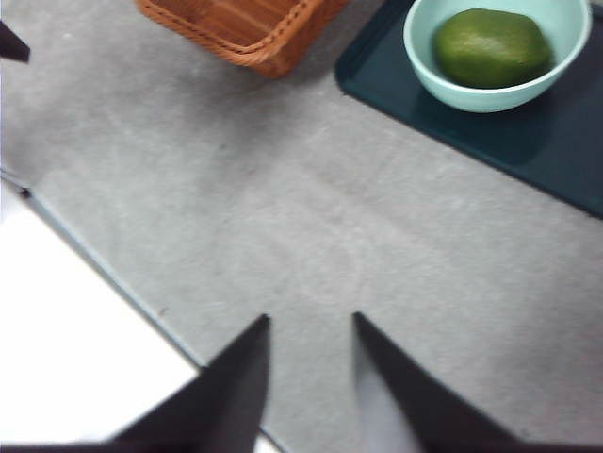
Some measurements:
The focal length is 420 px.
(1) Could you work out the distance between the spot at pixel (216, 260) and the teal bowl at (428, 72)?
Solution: Around 22 centimetres.
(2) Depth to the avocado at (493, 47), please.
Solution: Close to 30 centimetres.
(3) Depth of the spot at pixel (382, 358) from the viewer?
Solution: Approximately 9 centimetres.
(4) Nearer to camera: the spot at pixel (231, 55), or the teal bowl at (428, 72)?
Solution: Going with the teal bowl at (428, 72).
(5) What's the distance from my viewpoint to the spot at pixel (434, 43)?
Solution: Approximately 34 centimetres.
